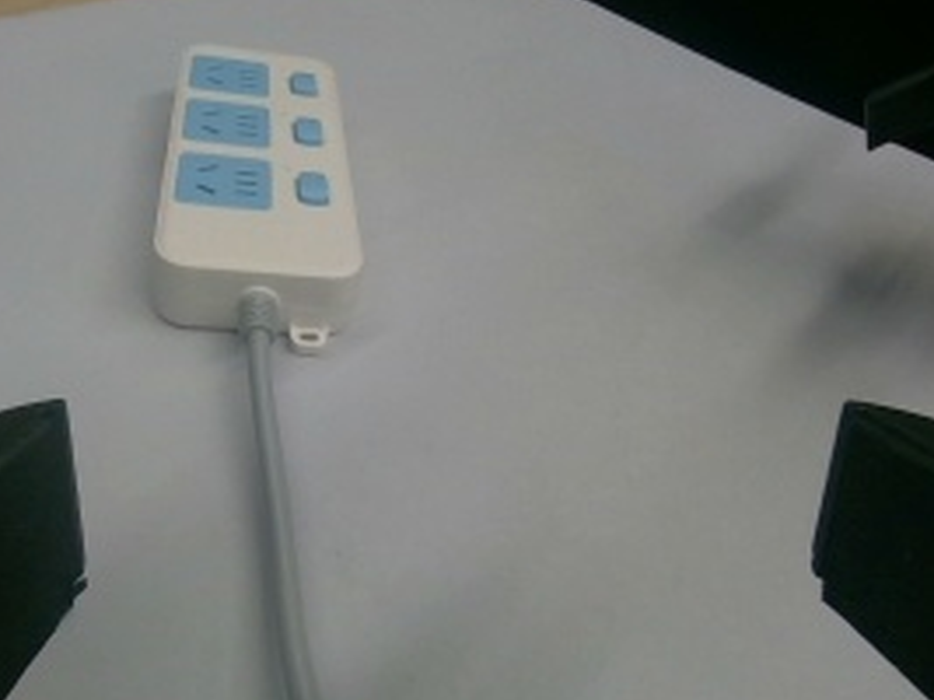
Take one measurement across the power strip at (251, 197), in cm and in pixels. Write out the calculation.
True size ≈ 7.1 cm
Edges: (162, 185), (356, 211)
Apparent size = √((356 − 162)² + (211 − 185)²) = 196 px
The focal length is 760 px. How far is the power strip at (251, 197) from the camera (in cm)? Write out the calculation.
Distance from the camera = focal length × true size ÷ apparent size = 760 × 7.1 ÷ 196 = 27.5 cm
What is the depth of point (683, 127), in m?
0.459
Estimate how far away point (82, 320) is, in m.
0.260
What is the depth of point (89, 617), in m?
0.193
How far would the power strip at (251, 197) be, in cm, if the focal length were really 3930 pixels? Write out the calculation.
Distance from the camera = focal length × true size ÷ apparent size = 3930 × 7.1 ÷ 196 = 142.4 cm
